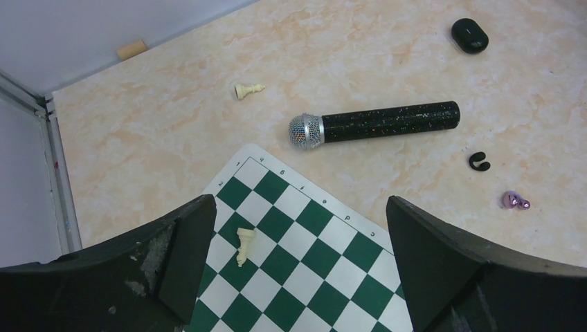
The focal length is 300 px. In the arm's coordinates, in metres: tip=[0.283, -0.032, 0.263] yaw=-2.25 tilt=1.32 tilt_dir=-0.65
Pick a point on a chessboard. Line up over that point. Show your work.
Chessboard: at (314, 283)
Where the gripper would land: (323, 267)
Gap right in the image ≈ -0.011 m
Gap up in the image ≈ -0.019 m
Image right, in the arm's axes = (cos(yaw), sin(yaw)) = (cos(-2.25), sin(-2.25)) = (-0.628, -0.778)
Image up, in the arm's axes = (-sin(yaw), cos(yaw)) = (0.778, -0.628)
Move = gap right × image right + gap up × image up = -0.011 × (-0.628, -0.778) + (-0.019) × (0.778, -0.628) = (-0.008, 0.020) m
Target = tip + move = (0.283, -0.032) + (-0.008, 0.020) = (0.275, -0.012) m
Distance to move = √((-0.008)² + 0.020²) = 0.022 m
Lined up to begin with (within 0.02 m)? 0.022 ≥ 0.02, so no
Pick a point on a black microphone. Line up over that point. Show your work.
Black microphone: at (314, 131)
Where the gripper would land: (323, 267)
Gap right in the image ≈ -0.003 m
Gap up in the image ≈ 0.166 m
Image right, in the arm's axes = (cos(yaw), sin(yaw)) = (cos(-2.25), sin(-2.25)) = (-0.628, -0.778)
Image up, in the arm's axes = (-sin(yaw), cos(yaw)) = (0.778, -0.628)
Move = gap right × image right + gap up × image up = -0.003 × (-0.628, -0.778) + 0.166 × (0.778, -0.628) = (0.131, -0.102) m
Target = tip + move = (0.283, -0.032) + (0.131, -0.102) = (0.414, -0.134) m
Distance to move = √(0.131² + (-0.102)²) = 0.166 m
Lined up to begin with (within 0.02 m)? 0.166 ≥ 0.02, so no
